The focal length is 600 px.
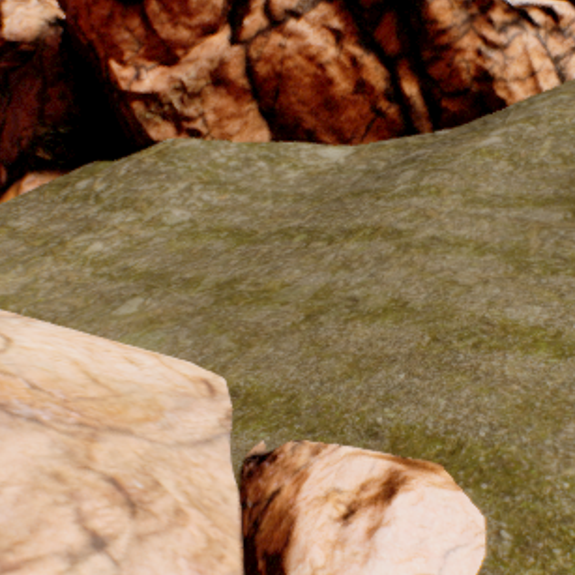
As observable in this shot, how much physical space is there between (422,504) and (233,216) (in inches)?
633

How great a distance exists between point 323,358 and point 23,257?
14032mm

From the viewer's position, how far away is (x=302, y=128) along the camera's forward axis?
2723 centimetres

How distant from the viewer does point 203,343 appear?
12.2 m

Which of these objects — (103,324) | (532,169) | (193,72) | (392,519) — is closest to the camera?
(392,519)

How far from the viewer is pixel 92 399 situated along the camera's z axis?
848 centimetres

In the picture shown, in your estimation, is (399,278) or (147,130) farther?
(147,130)

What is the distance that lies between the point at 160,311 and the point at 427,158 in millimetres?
11203

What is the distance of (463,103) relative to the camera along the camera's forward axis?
2546cm

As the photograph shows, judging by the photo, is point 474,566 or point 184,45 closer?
point 474,566

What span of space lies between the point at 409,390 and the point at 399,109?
20189 mm

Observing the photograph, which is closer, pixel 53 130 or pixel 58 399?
pixel 58 399

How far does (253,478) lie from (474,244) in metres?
7.86

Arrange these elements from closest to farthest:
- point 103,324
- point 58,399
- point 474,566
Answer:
point 474,566 → point 58,399 → point 103,324

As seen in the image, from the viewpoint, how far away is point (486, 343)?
29.6 ft

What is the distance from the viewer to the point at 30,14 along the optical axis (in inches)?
1428

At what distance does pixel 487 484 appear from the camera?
20.5 ft

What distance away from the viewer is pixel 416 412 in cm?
786

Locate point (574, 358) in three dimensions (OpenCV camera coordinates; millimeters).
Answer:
(4156, 1035, 8103)

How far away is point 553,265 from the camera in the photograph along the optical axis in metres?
11.2

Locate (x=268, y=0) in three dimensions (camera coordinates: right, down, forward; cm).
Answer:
(-62, -1241, 2672)

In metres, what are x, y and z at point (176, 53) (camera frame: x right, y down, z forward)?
(-4.85, -10.80, 29.19)

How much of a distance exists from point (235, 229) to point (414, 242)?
757 centimetres
